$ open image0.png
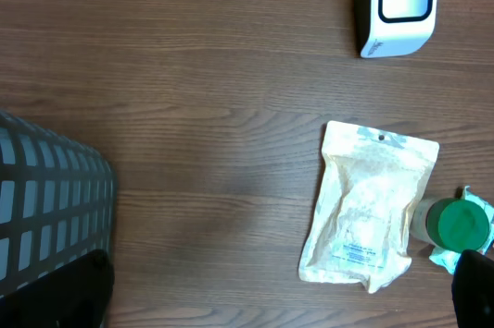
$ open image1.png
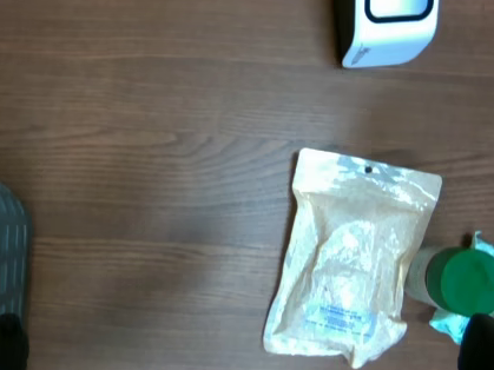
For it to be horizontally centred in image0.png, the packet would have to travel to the left.
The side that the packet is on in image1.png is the right.
